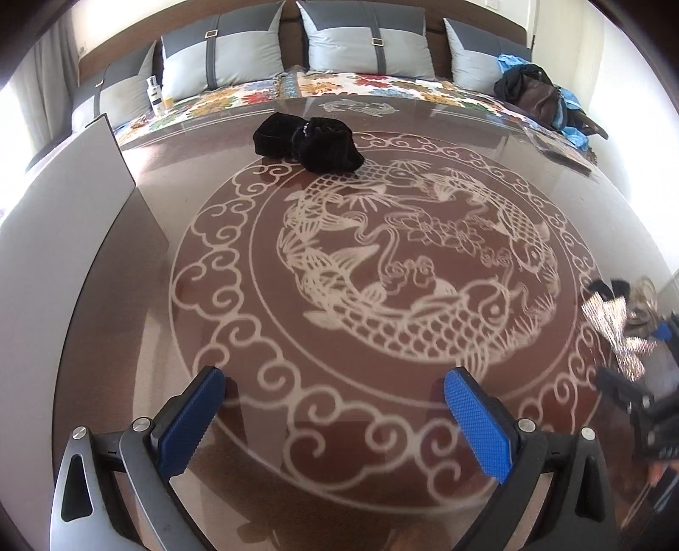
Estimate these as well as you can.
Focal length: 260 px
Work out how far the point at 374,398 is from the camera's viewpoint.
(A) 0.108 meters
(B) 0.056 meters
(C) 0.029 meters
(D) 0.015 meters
(A) 0.108 meters
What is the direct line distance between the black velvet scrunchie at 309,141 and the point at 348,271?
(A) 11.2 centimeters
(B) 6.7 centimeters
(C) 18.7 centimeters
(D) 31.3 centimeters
(A) 11.2 centimeters
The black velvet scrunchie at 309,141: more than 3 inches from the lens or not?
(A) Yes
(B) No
(A) Yes
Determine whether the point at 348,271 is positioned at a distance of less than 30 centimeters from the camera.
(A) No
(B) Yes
(B) Yes
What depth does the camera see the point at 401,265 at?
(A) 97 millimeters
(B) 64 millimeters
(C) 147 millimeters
(C) 147 millimeters
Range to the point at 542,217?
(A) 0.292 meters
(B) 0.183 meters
(B) 0.183 meters
